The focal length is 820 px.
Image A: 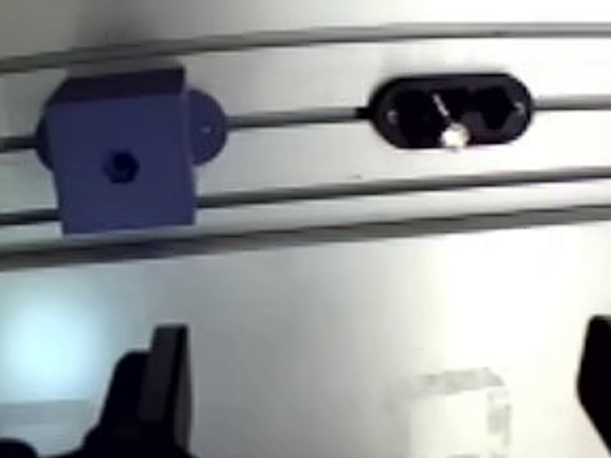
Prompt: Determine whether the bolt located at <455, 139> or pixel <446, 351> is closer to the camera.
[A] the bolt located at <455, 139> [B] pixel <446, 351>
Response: A

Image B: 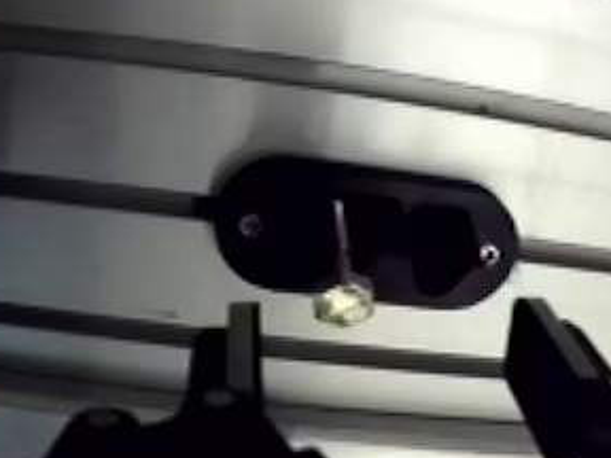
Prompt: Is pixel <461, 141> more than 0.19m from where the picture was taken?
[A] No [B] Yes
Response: B

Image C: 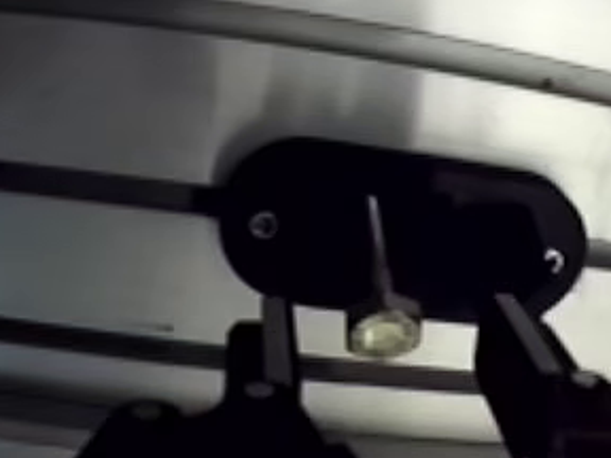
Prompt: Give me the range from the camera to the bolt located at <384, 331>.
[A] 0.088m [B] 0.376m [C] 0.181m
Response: C

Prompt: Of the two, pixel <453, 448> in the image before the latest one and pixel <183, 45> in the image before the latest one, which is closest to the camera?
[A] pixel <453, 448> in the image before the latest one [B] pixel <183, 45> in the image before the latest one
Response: B

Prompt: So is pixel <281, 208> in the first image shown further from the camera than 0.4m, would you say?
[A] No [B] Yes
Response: B

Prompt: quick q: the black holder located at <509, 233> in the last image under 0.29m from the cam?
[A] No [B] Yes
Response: B

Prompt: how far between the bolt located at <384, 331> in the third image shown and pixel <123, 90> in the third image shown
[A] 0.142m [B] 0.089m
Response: B

